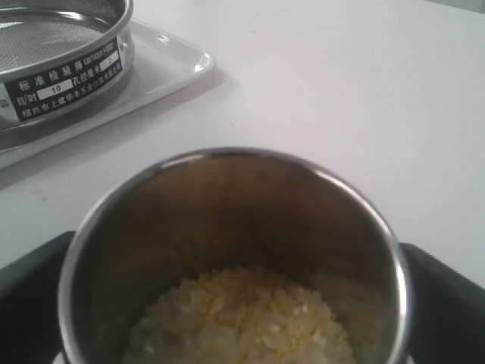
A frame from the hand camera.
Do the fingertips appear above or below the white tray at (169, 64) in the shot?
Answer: below
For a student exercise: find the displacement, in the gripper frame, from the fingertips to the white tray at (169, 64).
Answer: 5.9 cm to the left; 4.1 cm up; 23.3 cm forward
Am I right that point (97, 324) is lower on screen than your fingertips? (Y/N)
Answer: Y
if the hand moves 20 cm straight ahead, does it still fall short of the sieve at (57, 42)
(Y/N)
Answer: Y
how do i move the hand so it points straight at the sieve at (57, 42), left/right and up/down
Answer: 16.1 cm to the left; 5.8 cm up
